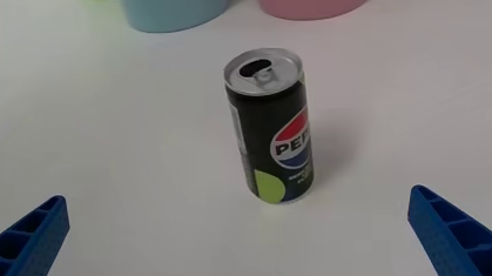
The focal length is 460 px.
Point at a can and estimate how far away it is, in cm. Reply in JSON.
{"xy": [267, 98], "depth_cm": 28.3}
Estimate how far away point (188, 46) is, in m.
0.55
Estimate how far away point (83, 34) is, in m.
0.62
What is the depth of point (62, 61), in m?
0.57
